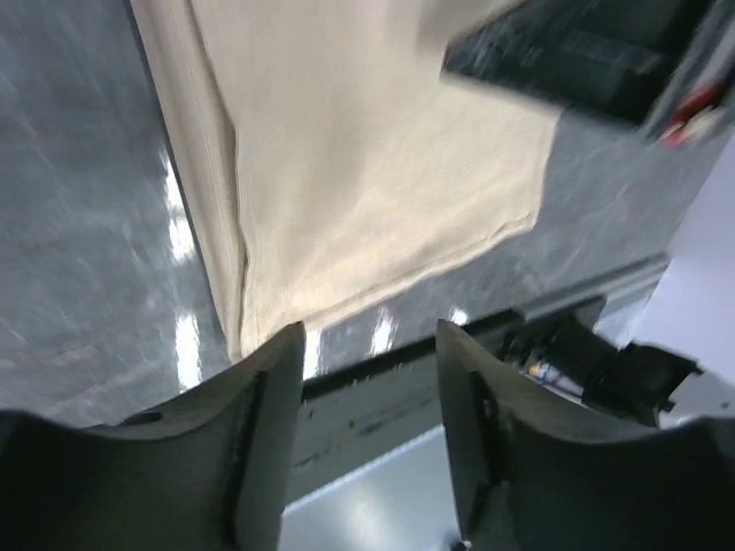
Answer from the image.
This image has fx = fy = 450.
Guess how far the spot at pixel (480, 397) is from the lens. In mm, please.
90
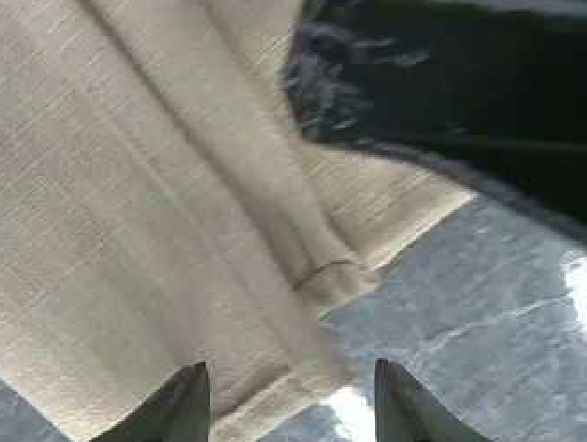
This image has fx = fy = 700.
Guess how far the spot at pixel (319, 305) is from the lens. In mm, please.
160
